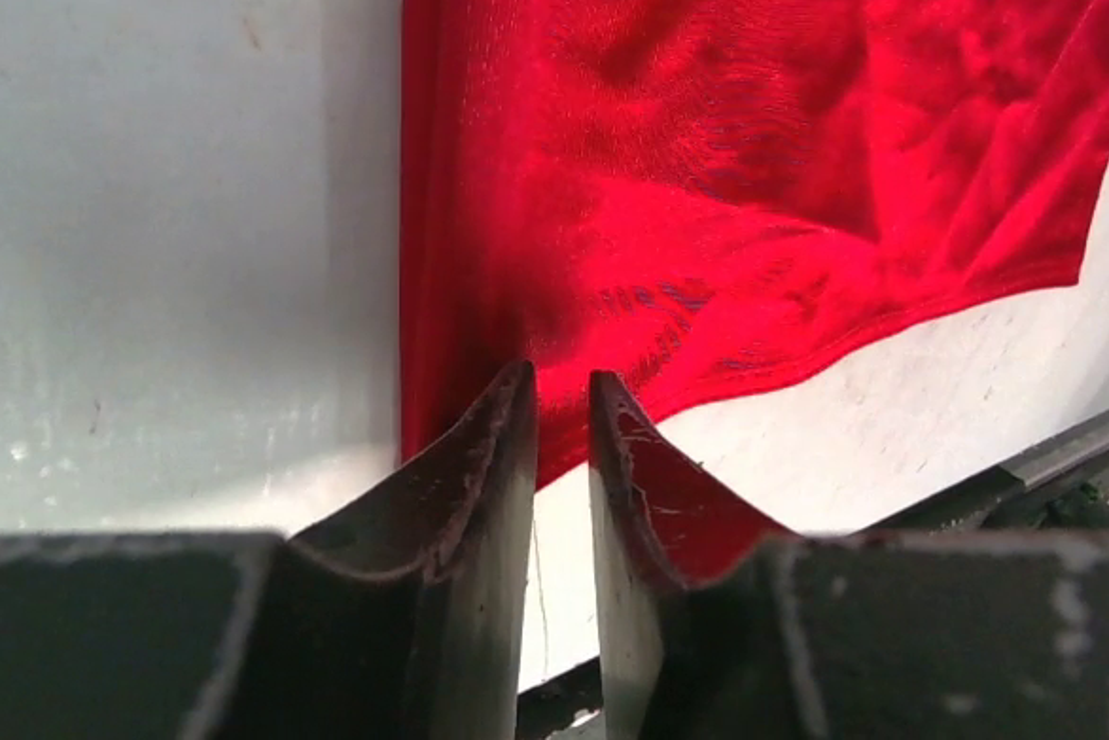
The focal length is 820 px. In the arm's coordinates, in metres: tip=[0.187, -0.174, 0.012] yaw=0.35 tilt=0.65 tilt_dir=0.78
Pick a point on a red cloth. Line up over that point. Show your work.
Red cloth: pixel (782, 48)
Going straight down, the gripper lands at: (541, 375)
Error right in the picture ~ 0.053 m
Error up in the picture ~ 0.052 m
Picture right, in the arm's axes = (cos(yaw), sin(yaw)) = (cos(0.35), sin(0.35)) = (0.939, 0.343)
Picture up, in the arm's axes = (-sin(yaw), cos(yaw)) = (-0.343, 0.939)
Move = error right * picture right + error up * picture up = 0.053 * (0.939, 0.343) + 0.052 * (-0.343, 0.939) = (0.032, 0.067) m
New position = tip + move = (0.187, -0.174) + (0.032, 0.067) = (0.219, -0.107) m
Distance to move = sqrt(0.032**2 + 0.067**2) = 0.074 m
Lined up before the move (within 0.02 m)? 0.074 >= 0.02, so no
